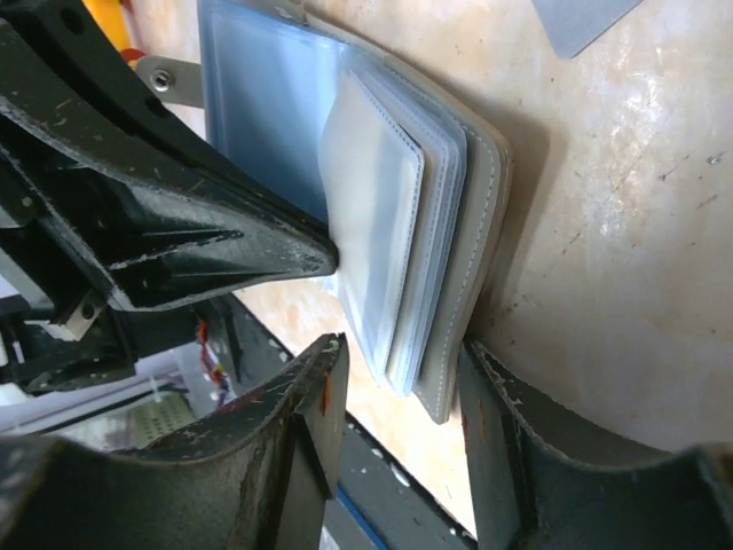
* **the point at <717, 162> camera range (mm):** 76
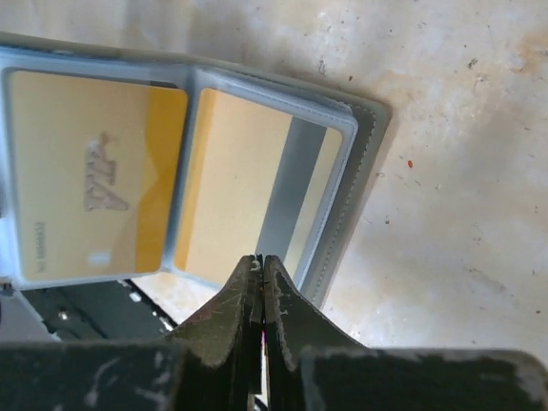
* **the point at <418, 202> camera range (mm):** 151
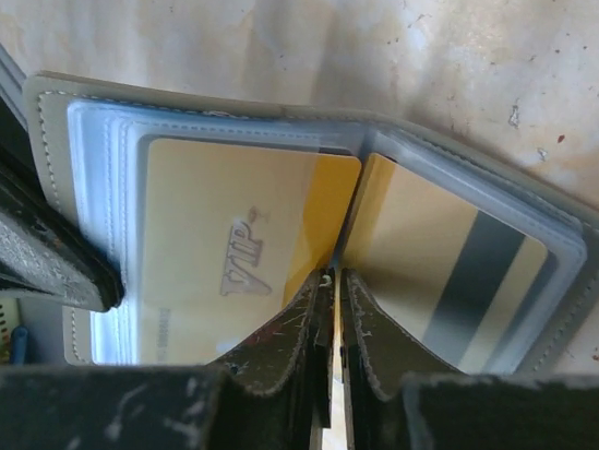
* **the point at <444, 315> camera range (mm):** 132
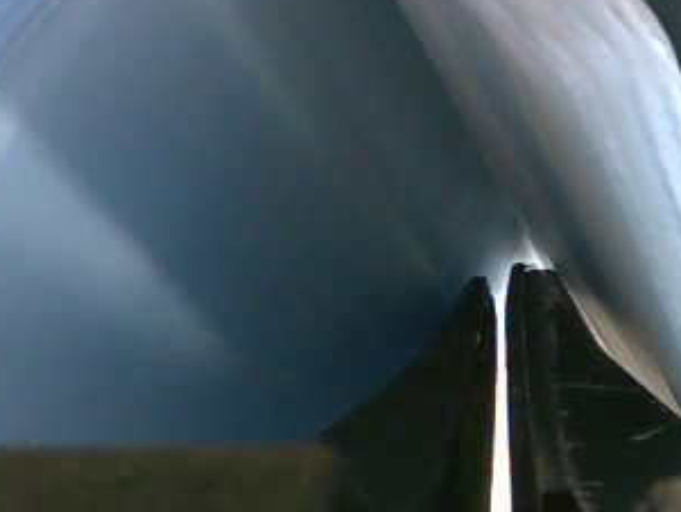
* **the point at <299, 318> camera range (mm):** 120
